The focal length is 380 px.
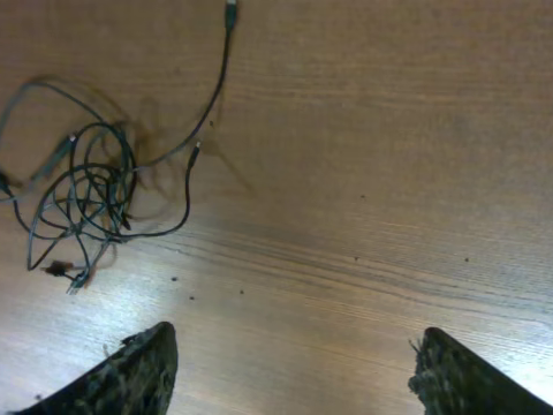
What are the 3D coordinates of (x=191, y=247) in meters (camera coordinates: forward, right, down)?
(0.411, -0.091, 0.043)

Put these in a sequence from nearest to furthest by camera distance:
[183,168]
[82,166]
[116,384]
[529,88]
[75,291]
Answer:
1. [116,384]
2. [529,88]
3. [183,168]
4. [82,166]
5. [75,291]

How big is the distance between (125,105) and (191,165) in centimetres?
10.1

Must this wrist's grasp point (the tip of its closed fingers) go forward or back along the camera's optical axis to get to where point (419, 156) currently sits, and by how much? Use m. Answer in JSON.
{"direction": "forward", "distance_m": 0.216}

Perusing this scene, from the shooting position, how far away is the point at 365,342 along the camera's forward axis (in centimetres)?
35.7

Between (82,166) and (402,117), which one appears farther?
(82,166)

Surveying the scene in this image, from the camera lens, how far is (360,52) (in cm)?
31.5

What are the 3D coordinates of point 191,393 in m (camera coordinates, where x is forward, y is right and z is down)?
(0.447, -0.099, 0.219)

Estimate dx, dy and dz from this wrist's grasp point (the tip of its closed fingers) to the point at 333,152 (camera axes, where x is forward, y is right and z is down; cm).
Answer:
(24.3, 4.6, -8.4)

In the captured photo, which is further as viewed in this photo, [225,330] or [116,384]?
[225,330]

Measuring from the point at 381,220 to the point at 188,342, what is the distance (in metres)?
0.264

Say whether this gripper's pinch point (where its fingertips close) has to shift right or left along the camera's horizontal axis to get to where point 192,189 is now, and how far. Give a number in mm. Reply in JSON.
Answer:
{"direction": "left", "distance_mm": 93}

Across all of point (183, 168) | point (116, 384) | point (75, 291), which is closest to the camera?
point (116, 384)

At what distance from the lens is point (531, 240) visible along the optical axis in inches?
11.41

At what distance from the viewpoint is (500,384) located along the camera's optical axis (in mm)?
62

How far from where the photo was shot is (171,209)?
16.22 inches

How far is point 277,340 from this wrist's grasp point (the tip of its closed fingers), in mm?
316

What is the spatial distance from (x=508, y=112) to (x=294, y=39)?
190 millimetres

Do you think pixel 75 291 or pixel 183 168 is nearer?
pixel 183 168

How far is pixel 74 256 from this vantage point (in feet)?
1.563

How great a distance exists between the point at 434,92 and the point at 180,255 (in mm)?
302

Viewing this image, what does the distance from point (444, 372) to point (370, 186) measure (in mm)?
264

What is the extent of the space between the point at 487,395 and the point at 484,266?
0.936ft

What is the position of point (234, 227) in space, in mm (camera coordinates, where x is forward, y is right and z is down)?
(388, -43, 21)

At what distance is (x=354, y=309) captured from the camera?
0.356 metres

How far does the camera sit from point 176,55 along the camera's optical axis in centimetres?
37.9

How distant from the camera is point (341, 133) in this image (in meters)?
0.332
